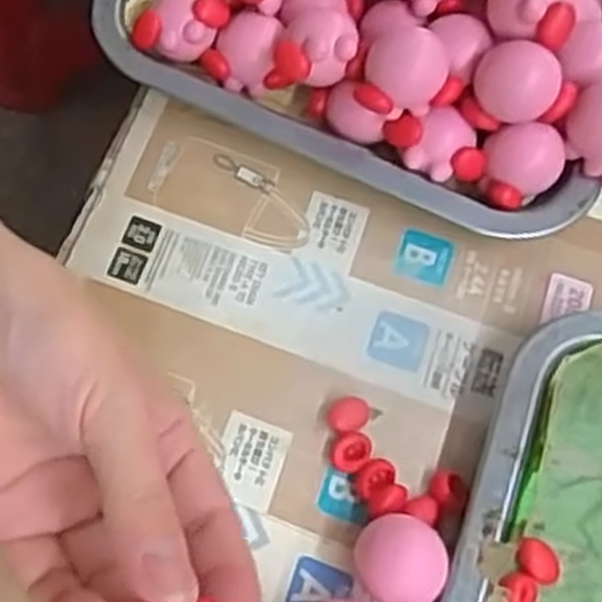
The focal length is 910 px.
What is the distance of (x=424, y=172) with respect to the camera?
35.7cm

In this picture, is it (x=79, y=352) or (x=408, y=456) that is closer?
(x=79, y=352)

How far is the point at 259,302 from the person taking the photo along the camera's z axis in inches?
13.88

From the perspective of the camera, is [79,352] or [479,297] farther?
[479,297]

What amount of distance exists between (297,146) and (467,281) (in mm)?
83

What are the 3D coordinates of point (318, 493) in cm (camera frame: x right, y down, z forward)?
(0.5, 6.7, 33.1)

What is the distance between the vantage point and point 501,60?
34.6cm

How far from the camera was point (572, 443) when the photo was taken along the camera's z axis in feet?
1.15

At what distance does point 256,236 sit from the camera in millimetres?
362

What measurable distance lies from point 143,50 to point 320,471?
0.582ft

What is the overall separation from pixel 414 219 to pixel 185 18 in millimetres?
121

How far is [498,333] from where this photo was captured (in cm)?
36.0

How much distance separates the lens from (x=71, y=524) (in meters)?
0.26

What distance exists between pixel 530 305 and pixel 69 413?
0.20 meters

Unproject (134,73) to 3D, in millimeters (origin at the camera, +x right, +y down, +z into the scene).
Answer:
(-67, -92, 359)

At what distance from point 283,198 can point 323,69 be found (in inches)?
2.10

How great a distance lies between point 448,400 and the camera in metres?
0.35

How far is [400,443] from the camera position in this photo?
341mm

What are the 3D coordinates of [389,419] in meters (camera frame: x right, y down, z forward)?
(0.030, 0.042, 0.344)

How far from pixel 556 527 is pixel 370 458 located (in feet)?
0.22
